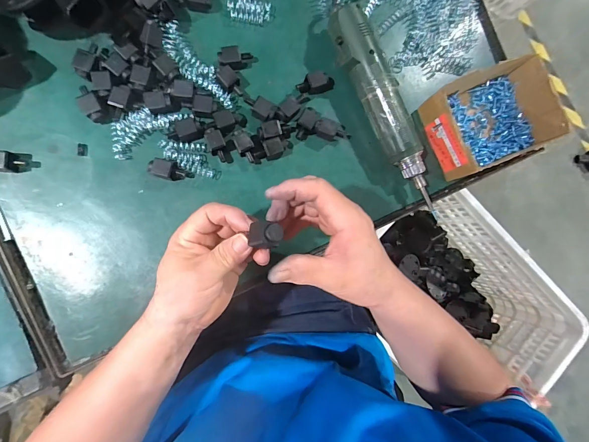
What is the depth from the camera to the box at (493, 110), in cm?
38.2
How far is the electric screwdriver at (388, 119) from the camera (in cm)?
36.9
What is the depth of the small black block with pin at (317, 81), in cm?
37.0
